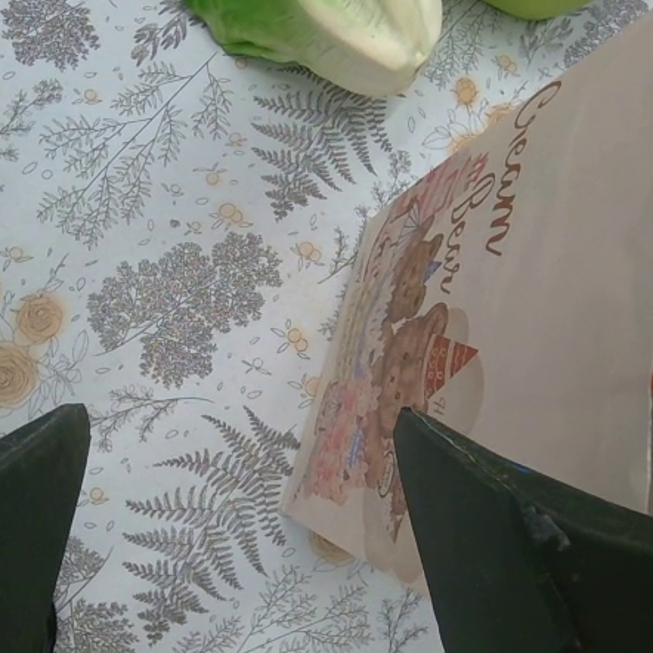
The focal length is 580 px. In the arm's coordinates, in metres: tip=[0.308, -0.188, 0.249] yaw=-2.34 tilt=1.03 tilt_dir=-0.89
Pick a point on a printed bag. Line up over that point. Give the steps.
Printed bag: pixel (525, 287)
Where the gripper would land: (170, 428)
Gap right in the image ≈ 0.092 m
Gap up in the image ≈ 0.043 m
Image right, in the arm's axes = (cos(yaw), sin(yaw)) = (cos(-2.34), sin(-2.34)) = (-0.696, -0.718)
Image up, in the arm's axes = (-sin(yaw), cos(yaw)) = (0.718, -0.696)
Move = gap right * image right + gap up * image up = 0.092 * (-0.696, -0.718) + 0.043 * (0.718, -0.696) = (-0.033, -0.096) m
Goal = tip + move = (0.308, -0.188) + (-0.033, -0.096) = (0.275, -0.284) m
Distance to move = sqrt((-0.033)^2 + (-0.096)^2) = 0.102 m
Lined up before moving (within 0.02 m)? 0.102 >= 0.02, so no
